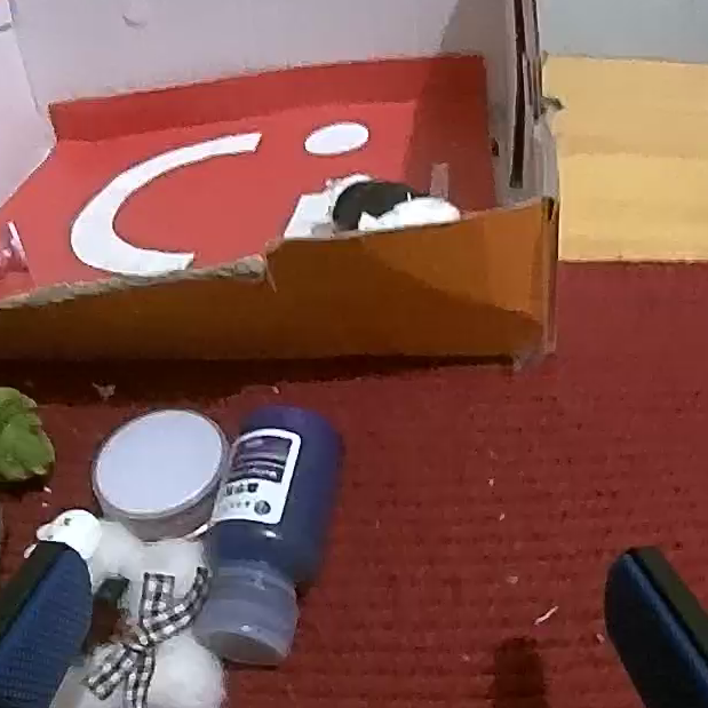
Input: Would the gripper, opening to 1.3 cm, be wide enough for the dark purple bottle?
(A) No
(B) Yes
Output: A
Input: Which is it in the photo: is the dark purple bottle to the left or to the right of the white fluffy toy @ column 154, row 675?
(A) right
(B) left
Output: A
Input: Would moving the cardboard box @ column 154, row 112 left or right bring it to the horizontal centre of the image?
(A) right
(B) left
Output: A
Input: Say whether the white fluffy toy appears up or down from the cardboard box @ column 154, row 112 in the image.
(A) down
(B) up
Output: A
